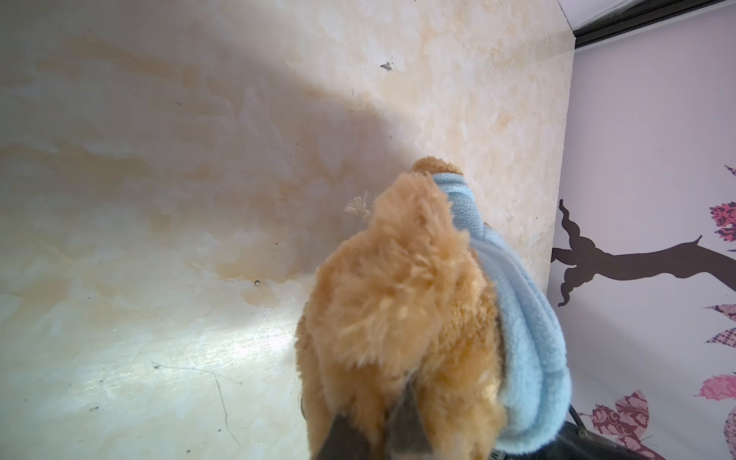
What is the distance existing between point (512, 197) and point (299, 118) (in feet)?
1.28

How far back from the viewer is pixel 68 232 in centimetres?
12.2

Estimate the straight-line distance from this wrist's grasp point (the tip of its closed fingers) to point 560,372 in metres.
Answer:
0.08

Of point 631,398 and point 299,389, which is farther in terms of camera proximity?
point 631,398

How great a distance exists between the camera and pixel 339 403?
0.07m

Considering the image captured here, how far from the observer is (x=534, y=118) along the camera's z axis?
0.48 metres

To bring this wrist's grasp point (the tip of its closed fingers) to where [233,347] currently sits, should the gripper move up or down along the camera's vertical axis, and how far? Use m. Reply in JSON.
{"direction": "down", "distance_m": 0.030}

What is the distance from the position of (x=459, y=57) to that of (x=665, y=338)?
0.68 metres

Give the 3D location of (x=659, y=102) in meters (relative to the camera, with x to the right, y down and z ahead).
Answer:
(0.611, -0.230, 0.542)

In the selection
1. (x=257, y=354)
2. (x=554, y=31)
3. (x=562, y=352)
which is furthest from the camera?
(x=554, y=31)

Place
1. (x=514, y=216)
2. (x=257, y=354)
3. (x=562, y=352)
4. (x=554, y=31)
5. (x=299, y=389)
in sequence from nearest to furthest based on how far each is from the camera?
(x=562, y=352), (x=257, y=354), (x=299, y=389), (x=514, y=216), (x=554, y=31)

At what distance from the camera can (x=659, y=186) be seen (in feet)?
1.76

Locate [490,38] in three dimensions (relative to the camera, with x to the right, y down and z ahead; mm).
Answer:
(163, -232, 353)

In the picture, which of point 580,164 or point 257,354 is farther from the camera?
point 580,164

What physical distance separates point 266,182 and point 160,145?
5.9 centimetres

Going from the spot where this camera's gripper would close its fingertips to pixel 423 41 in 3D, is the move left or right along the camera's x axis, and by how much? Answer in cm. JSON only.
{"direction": "right", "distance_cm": 5.5}

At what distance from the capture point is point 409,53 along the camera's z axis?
256mm

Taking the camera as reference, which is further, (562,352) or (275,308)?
(275,308)

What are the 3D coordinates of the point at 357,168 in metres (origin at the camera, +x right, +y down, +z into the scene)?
(-0.013, -0.041, 0.227)

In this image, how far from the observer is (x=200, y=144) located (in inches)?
5.98

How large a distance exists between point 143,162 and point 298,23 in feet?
0.43

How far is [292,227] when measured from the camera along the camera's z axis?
0.19 m

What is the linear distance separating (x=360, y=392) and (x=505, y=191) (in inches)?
16.62

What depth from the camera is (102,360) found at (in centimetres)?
13.3

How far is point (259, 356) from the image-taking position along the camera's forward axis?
0.18m

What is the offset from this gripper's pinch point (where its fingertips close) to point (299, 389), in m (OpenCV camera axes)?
(-0.058, 0.078, 0.114)

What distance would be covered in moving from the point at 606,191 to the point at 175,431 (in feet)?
2.70
